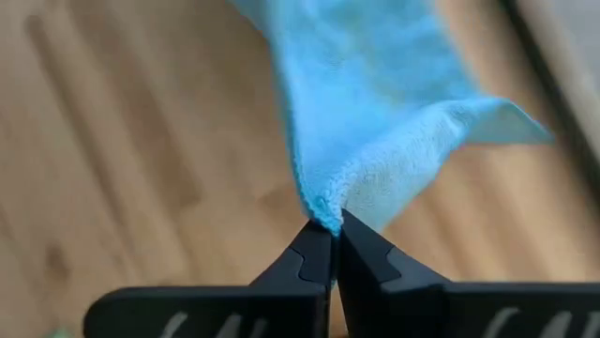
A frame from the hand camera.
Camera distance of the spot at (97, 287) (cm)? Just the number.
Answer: 28.2
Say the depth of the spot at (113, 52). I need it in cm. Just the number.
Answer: 28.8
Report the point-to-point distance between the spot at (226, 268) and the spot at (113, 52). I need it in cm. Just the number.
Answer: 23.2
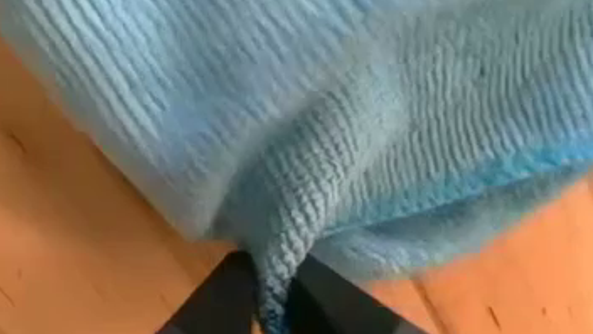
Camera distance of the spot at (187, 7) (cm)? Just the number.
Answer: 10.0
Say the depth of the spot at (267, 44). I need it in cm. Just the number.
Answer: 10.3
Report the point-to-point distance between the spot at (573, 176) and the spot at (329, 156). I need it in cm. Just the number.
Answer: 6.0
